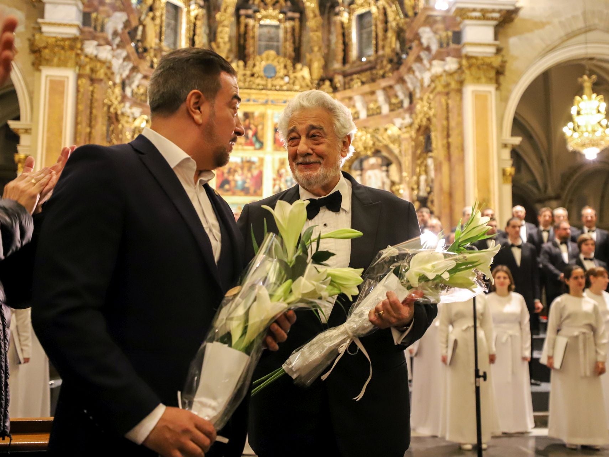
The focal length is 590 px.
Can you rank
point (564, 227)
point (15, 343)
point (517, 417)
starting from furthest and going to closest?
point (564, 227) → point (517, 417) → point (15, 343)

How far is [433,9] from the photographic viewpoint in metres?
11.4

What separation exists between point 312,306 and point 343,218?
3.05 feet

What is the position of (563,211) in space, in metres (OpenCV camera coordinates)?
(4.30, -0.28, 9.69)

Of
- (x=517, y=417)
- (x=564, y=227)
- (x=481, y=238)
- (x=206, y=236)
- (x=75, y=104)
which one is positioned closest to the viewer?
(x=206, y=236)

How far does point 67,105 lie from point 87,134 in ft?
2.06

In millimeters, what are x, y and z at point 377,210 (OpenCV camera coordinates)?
(322, -79, 2583)

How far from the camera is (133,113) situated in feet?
46.7

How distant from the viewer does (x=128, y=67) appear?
1333 centimetres

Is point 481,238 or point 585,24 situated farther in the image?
point 585,24

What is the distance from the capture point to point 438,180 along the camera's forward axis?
11.7 meters

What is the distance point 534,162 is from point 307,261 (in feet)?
60.0

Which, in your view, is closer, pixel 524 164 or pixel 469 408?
pixel 469 408

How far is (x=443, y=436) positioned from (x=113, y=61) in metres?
9.84

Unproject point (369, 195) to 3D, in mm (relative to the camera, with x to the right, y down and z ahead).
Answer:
(292, -146, 2632)

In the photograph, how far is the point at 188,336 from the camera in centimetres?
169

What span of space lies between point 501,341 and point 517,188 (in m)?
13.1

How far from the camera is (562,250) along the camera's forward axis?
9406 mm

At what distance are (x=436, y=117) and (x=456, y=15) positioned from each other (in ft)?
6.42

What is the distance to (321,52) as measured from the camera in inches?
655

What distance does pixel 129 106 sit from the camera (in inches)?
554

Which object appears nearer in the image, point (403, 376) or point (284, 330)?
point (284, 330)

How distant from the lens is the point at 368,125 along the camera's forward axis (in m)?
15.0
